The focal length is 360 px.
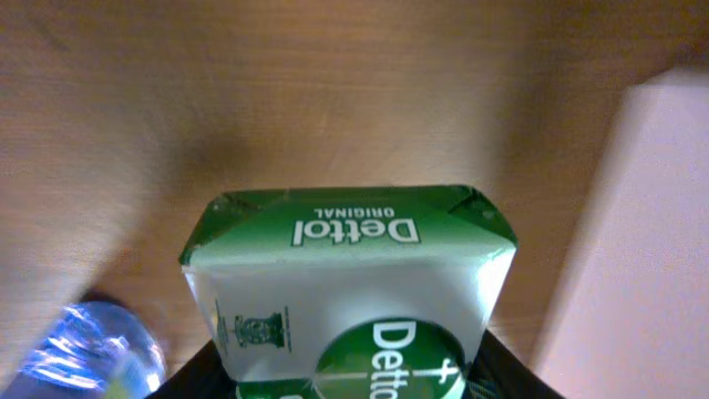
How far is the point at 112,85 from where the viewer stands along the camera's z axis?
139 mm

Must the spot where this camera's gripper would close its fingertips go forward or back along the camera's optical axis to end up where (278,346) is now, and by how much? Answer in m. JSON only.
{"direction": "back", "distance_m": 0.034}

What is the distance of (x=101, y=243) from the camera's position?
0.166 metres

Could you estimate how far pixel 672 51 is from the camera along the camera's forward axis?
6.07 inches

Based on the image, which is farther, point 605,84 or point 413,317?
point 605,84

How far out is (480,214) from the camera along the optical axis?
0.063 meters

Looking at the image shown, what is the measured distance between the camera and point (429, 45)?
0.144m

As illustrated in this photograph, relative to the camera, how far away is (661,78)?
159mm

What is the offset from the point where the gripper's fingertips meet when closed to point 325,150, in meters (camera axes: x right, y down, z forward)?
(-0.012, -0.056, 0.063)

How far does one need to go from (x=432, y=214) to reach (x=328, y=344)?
0.029 m

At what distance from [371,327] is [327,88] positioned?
0.111 meters

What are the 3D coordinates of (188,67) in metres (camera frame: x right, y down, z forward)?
(-0.065, -0.052, 0.139)

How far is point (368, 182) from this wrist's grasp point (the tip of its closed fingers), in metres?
0.083

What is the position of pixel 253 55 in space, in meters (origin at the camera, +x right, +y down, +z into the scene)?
(-0.040, -0.056, 0.139)

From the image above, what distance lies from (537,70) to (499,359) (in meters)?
0.132

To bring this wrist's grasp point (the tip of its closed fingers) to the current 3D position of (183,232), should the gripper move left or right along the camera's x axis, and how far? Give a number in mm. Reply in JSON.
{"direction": "left", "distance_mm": 80}

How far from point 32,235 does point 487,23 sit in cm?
21.8

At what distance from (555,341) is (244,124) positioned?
222mm

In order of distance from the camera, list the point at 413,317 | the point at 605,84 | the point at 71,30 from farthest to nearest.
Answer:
the point at 605,84
the point at 71,30
the point at 413,317

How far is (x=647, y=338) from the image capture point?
230 mm

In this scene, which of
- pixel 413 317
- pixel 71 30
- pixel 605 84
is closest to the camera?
pixel 413 317

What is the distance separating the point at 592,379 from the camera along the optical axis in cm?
24.3

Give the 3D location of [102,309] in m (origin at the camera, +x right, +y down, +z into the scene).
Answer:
(-0.125, 0.054, 0.176)

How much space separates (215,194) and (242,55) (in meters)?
0.061

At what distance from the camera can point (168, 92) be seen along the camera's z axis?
0.466 feet

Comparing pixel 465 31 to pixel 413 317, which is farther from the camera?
pixel 465 31

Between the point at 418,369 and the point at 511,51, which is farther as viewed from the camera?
the point at 511,51
